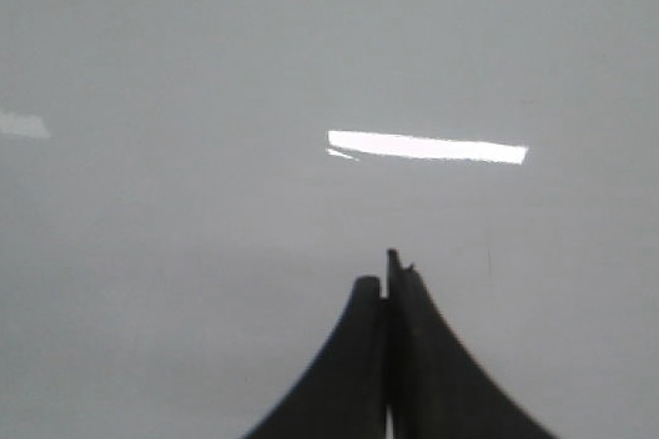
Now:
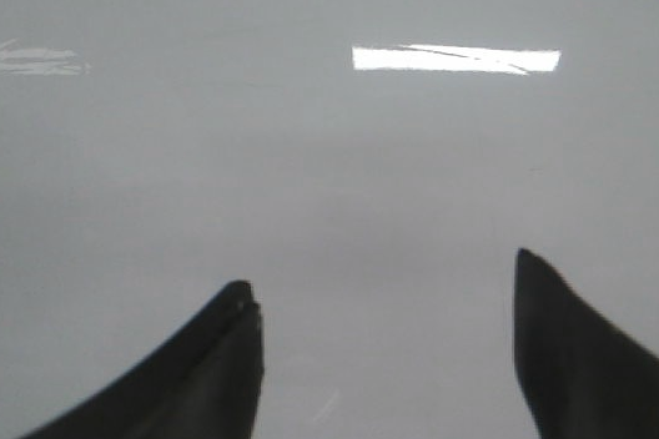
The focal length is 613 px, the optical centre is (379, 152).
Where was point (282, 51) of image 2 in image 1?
out of view
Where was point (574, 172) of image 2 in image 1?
[563, 105]
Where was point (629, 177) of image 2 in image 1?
[621, 113]
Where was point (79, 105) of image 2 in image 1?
[30, 5]
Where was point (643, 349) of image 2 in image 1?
on the gripper
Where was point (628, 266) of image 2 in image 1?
[621, 209]
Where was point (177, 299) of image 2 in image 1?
[115, 228]
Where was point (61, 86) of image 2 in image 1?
out of view
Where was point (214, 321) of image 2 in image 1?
on the gripper
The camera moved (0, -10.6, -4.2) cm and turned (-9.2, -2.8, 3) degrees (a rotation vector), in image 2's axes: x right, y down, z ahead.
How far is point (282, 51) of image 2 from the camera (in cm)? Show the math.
In image 1: out of view, so can't triangulate
Estimated depth ≈ 39.9 cm
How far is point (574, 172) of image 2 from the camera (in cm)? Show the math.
In image 1: (563, 105)
Lens distortion: small
Corrected for the turn = (563, 105) rotated by (9.2, 2.8, -3) degrees = (596, -9)
Disparity in y = -9 − 172 = -181 px
Pixels from centre = -9 − 152 = -161 px
Depth = (focal length × move down − pixels from centre × move ahead) ÷ disparity = (613 × (-10.6) − (-161) × (-4.2)) ÷ (-181) = (-6497.8 − 676.2) ÷ (-181) = -7174 ÷ (-181) = 39.6 cm
